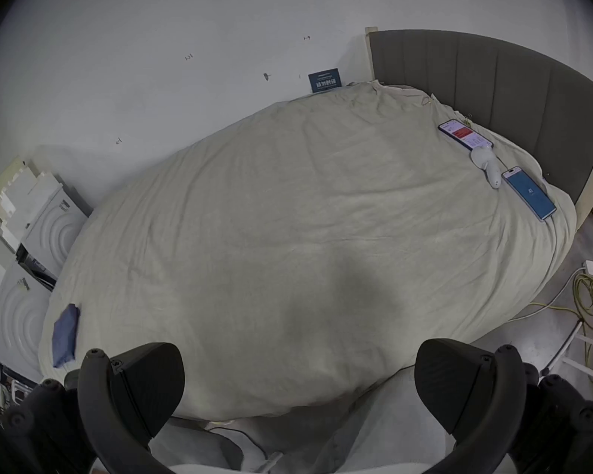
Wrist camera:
[INFO] the surface at (304, 310) range from camera: 297 millimeters
[INFO] the surface at (242, 319)-the surface at (433, 295) closer to camera: the surface at (433, 295)
[INFO] real distance the surface at (304, 310) to the surface at (242, 319): 100 millimeters
